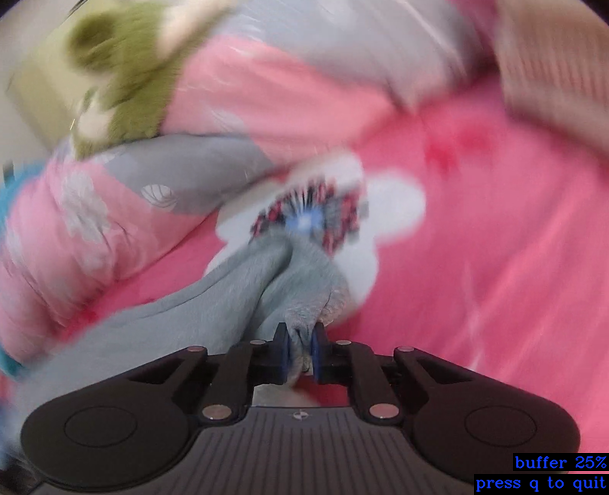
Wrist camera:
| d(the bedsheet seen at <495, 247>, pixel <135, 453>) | 7.9in |
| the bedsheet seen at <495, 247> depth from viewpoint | 6.2in |
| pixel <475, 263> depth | 6.2in |
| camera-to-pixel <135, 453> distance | 1.5in |
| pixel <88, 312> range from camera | 14.0in |
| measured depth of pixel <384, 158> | 10.7in |
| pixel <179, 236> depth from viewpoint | 14.0in |
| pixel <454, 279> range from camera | 6.1in |
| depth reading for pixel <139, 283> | 13.3in |
